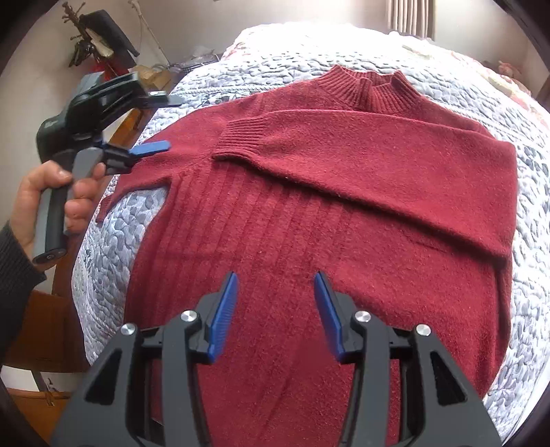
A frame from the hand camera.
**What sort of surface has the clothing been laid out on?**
A bed with a white and grey-blue patterned cover

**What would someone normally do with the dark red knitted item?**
Wear it to keep warm

**Compared to the red sweater at (x=309, y=213), how much farther from the lens is the quilted bedspread at (x=113, y=234), in centimeters? Reply in plain English.**
Depth difference is 3.7 centimetres.

**From where this photo was taken, how far away is pixel (x=337, y=85), in centimeters? Reply in plain English.**
Somewhere near 26.1 centimetres.

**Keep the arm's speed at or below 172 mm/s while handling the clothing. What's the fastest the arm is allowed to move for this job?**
The arm may move at up to 172 mm/s.

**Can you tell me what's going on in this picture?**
A hand holds a black gripper with blue-tipped jaws at the left, while a dark red knitted garment lies spread over a patterned cover and another pair of blue-tipped jaws reaches in from the bottom.

**Of pixel (x=278, y=133) and pixel (x=269, y=292), which sits deeper in the scene? Reply in plain English.**
Pixel (x=278, y=133) is the more distant one.

